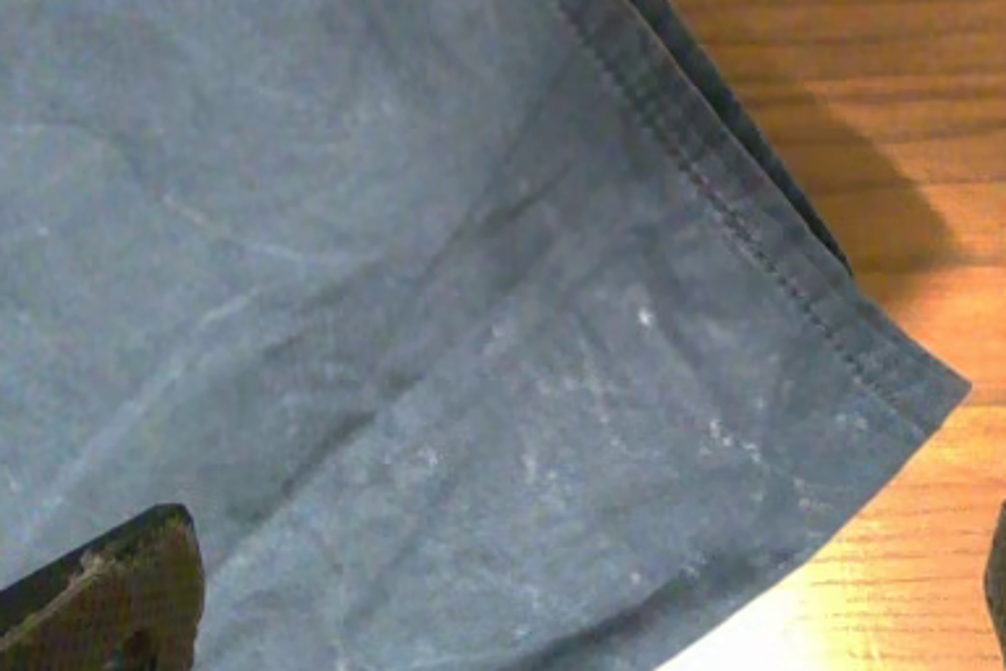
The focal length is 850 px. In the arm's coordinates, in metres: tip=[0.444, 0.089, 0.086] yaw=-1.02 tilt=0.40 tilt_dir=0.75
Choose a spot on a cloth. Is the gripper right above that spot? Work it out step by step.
Cloth: at (289, 226)
Spot straight below the gripper: (625, 403)
Error right in the picture ≈ -0.076 m
Error up in the picture ≈ 0.039 m
Picture right, in the arm's axes = (cos(yaw), sin(yaw)) = (cos(-1.02), sin(-1.02)) = (0.523, -0.852)
Picture up, in the arm's axes = (-sin(yaw), cos(yaw)) = (0.852, 0.523)
Move = error right * picture right + error up * picture up = -0.076 * (0.523, -0.852) + 0.039 * (0.852, 0.523) = (-0.007, 0.085) m
Target = tip + move = (0.444, 0.089) + (-0.007, 0.085) = (0.437, 0.174) m
Distance to move = sqrt((-0.007)^2 + 0.085^2) = 0.085 m
Lined up (within 0.02 m)? 0.085 >= 0.02, so no
